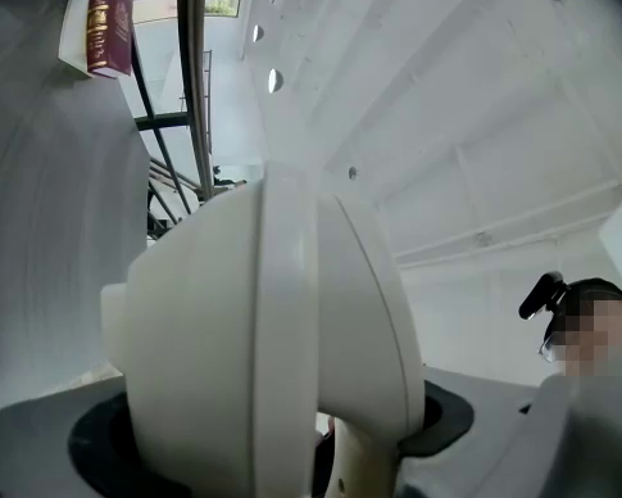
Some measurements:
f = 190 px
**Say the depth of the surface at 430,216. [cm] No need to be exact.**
264

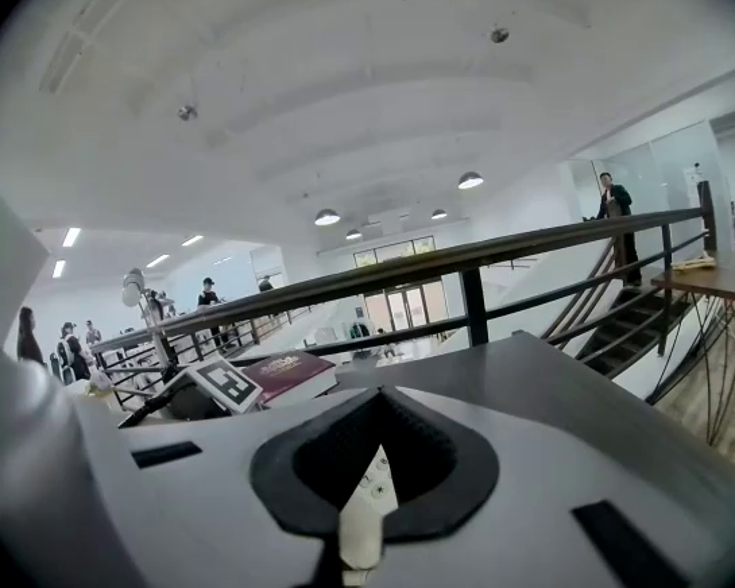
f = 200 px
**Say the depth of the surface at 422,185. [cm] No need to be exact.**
618

